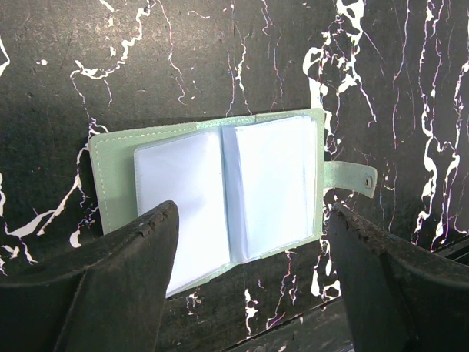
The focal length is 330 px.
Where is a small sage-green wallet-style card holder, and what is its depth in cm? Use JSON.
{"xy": [244, 174], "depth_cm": 21.1}
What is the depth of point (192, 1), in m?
0.185
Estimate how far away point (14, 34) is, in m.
0.149
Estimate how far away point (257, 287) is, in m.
0.253
